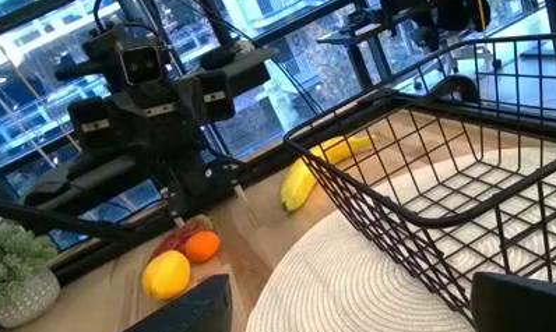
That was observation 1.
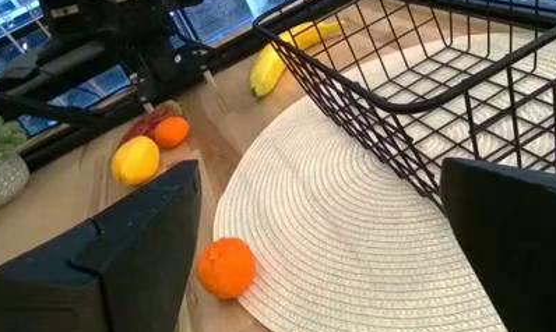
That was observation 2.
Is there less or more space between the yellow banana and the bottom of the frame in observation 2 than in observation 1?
More.

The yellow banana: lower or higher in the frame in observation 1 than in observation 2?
Lower.

